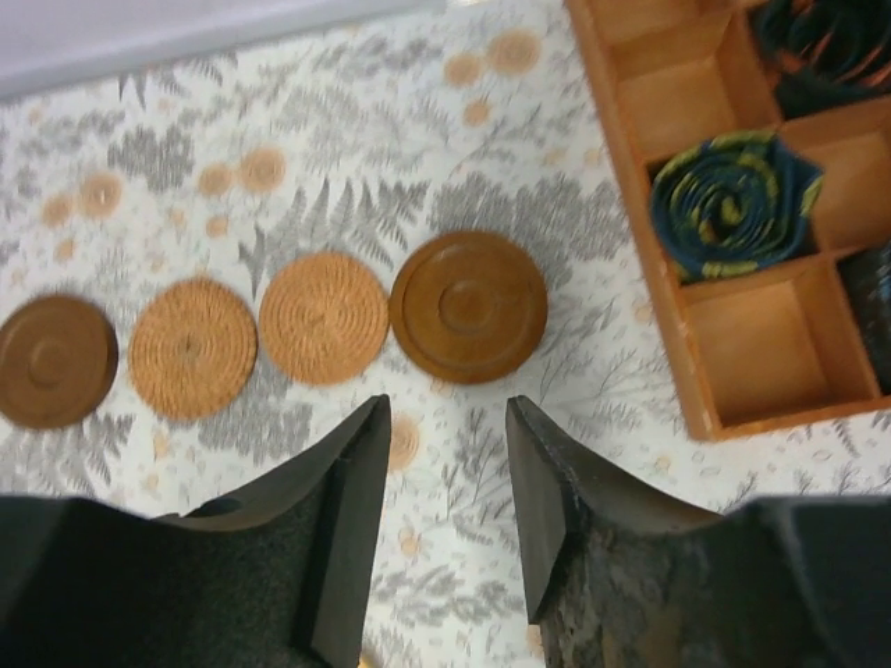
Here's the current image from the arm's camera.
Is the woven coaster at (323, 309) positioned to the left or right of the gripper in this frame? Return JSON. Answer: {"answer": "left"}
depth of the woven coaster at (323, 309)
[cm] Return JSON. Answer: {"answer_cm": 39}
